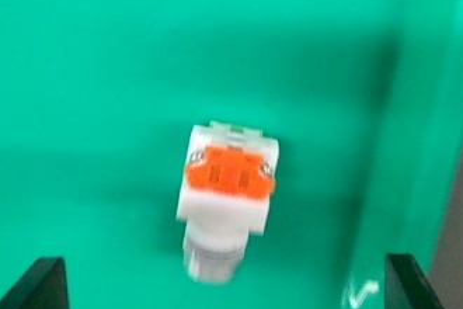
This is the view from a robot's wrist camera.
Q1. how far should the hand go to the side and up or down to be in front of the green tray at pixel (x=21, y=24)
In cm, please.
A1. 9.1 centimetres left, 8.2 centimetres up

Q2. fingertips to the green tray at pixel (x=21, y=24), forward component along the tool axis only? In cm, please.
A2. 7.1 centimetres

